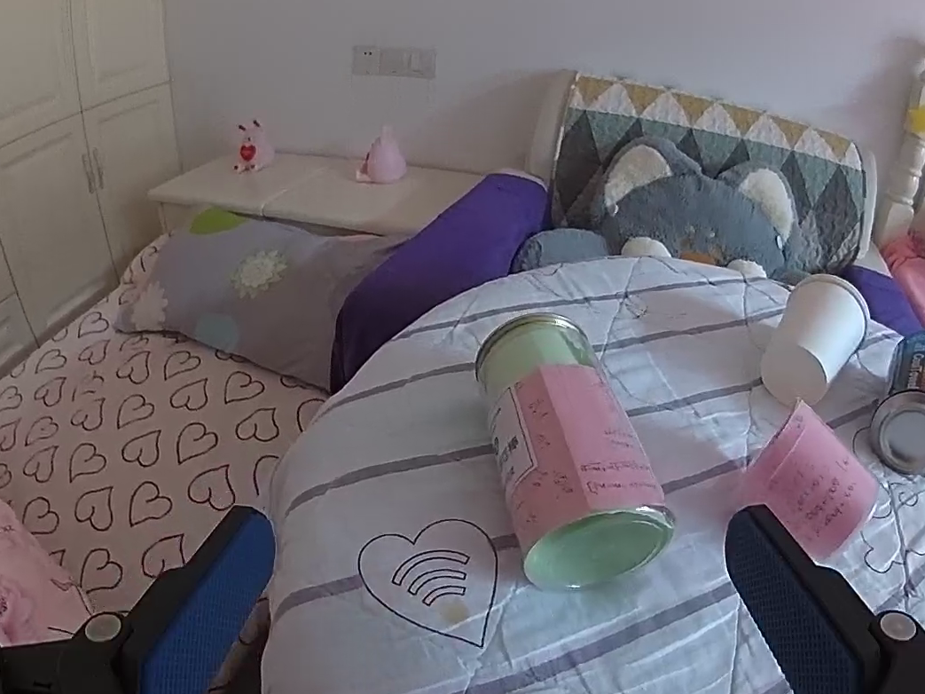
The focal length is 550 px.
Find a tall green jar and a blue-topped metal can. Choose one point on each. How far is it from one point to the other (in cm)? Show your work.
Tall green jar: pixel (573, 450), depth ≈ 22.1 cm
Blue-topped metal can: pixel (919, 404), depth ≈ 27.0 cm
Gap across the image ≈ 23.8 cm
Depth gap = 27.0 − 22.1 = 4.9 cm
Distance = √(gap across the image² + depth gap²) = √(23.8² + 4.9²) = 24.3 cm
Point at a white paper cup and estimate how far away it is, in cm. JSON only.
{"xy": [815, 337], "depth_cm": 32.7}
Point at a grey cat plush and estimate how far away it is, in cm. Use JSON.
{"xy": [695, 213], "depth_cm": 90.5}
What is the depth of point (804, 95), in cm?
99.1
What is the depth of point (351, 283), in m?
0.964
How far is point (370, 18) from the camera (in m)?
1.235
